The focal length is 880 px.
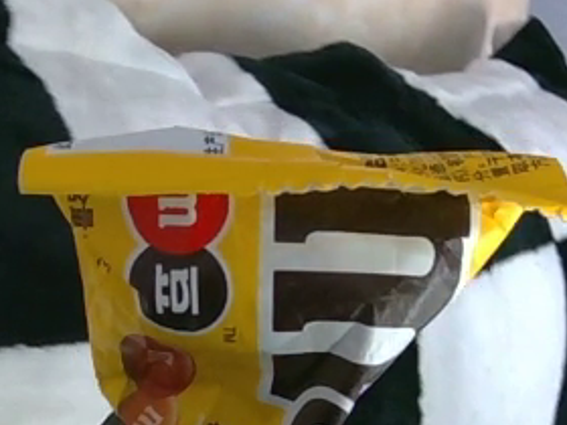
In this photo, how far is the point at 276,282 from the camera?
0.106m

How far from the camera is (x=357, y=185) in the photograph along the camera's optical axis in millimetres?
103

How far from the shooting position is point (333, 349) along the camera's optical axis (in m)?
0.109

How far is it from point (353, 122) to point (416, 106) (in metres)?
0.067

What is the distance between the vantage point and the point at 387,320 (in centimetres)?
10.9

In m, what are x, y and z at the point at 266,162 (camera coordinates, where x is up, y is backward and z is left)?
(0.006, -0.102, 0.002)

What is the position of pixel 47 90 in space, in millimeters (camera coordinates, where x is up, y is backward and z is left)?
(39, -281, 76)

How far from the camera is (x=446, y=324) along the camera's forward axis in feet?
1.233

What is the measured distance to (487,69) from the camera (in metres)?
0.599

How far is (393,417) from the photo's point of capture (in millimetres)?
340

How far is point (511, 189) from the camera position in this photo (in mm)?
107

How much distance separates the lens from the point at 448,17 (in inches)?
27.38

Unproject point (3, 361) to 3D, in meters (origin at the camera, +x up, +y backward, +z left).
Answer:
(-0.039, -0.225, 0.075)

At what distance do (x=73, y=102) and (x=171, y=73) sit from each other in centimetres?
6.7

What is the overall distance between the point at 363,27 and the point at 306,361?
517 millimetres

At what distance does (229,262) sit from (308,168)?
0.014m
